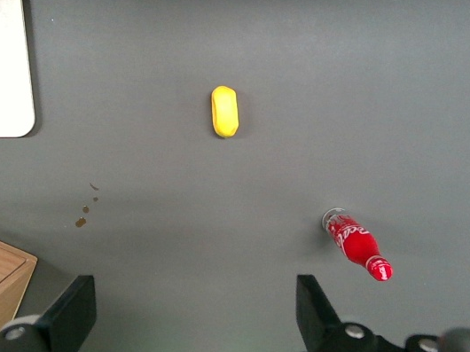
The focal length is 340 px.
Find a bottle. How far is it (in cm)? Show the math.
Position in the image: (356, 241)
Endpoints: (346, 257), (370, 233)
Apparent size = √((370 - 346)² + (257 - 233)²) = 34 px
True size ≈ 5.2 cm
Distance = focal length · true size / apparent size = 340 · 5.2 / 34 = 52.0 cm
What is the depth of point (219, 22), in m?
0.558
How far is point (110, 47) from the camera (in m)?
0.565
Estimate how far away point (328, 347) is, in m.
0.089
